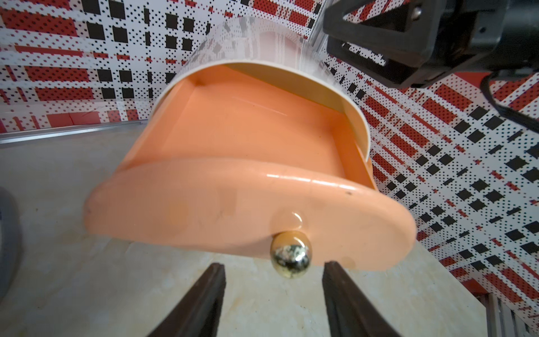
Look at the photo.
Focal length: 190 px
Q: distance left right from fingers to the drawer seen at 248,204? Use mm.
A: Something like 11 millimeters left.
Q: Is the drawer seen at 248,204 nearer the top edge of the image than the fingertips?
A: Yes.
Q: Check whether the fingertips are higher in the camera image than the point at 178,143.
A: No.
